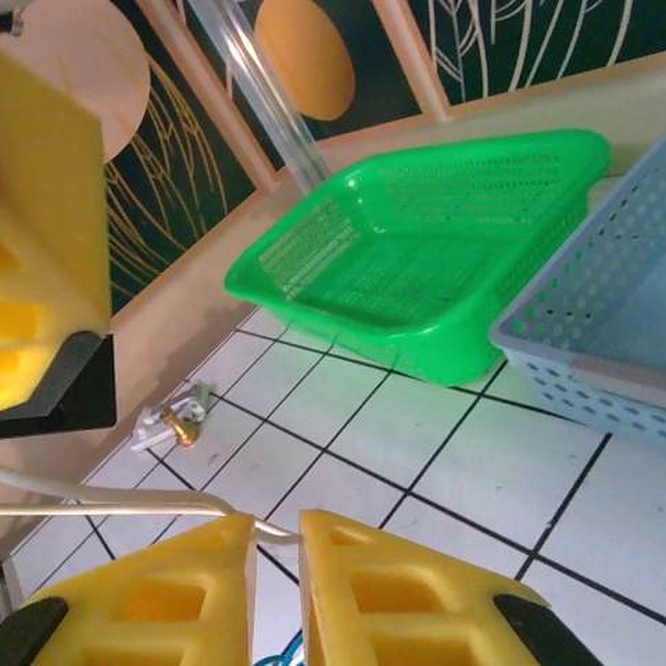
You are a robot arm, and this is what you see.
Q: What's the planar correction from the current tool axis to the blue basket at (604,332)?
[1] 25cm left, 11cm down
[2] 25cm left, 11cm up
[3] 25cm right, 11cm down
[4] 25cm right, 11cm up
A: [3] 25cm right, 11cm down
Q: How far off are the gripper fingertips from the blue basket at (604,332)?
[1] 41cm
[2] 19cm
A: [1] 41cm
